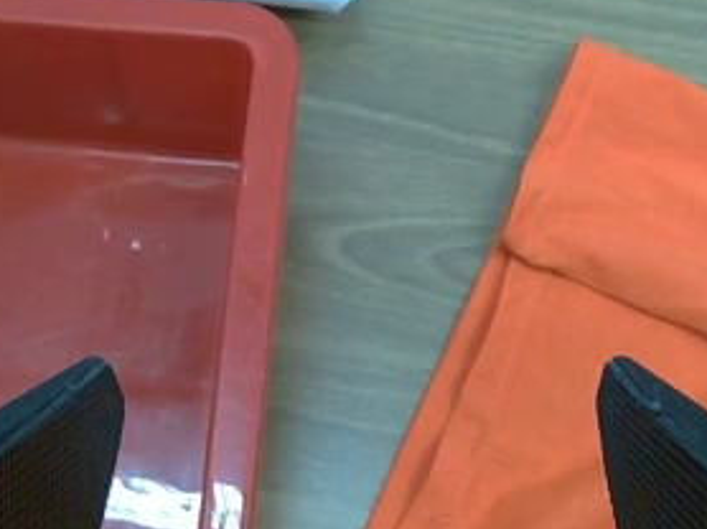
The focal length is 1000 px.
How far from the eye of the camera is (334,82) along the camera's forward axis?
0.382 metres

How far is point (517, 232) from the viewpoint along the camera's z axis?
351 mm

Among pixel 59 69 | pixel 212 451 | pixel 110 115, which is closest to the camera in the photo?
pixel 212 451

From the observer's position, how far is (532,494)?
329 millimetres

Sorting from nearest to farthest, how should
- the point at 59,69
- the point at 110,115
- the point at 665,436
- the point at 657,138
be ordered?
the point at 665,436 < the point at 59,69 < the point at 110,115 < the point at 657,138

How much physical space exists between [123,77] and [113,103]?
0.058 feet

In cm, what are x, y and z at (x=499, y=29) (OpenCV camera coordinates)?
(5.8, -9.3, 39.2)

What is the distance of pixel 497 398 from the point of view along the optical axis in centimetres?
33.9

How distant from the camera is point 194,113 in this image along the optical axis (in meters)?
0.336

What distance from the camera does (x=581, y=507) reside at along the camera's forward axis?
0.328m

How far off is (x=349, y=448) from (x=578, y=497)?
0.255 ft

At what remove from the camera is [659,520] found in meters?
0.114

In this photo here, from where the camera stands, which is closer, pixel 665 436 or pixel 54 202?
pixel 665 436

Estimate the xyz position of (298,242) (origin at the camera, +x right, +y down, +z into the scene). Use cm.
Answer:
(-1.9, -0.8, 35.9)

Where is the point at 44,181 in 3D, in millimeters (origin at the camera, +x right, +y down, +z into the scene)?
(-110, -29, 359)

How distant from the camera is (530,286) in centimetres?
35.2

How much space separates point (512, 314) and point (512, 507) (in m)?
0.067

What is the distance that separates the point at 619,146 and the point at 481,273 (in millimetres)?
73

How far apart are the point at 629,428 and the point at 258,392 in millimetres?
146

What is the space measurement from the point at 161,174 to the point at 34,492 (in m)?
0.253

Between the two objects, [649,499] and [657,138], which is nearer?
[649,499]

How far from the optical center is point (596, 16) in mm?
395
